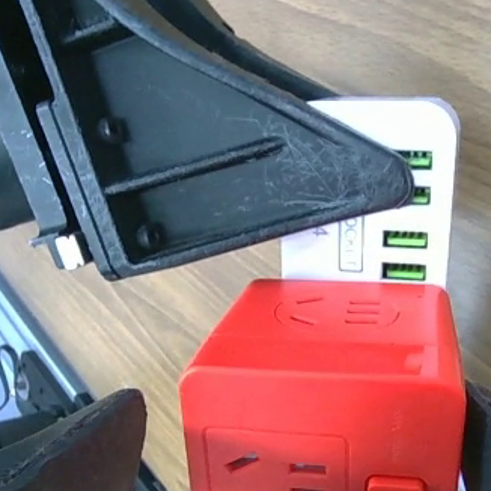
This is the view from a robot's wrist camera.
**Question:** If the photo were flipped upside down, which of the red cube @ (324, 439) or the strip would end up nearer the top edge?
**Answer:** the red cube

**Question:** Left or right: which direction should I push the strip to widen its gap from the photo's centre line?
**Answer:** right

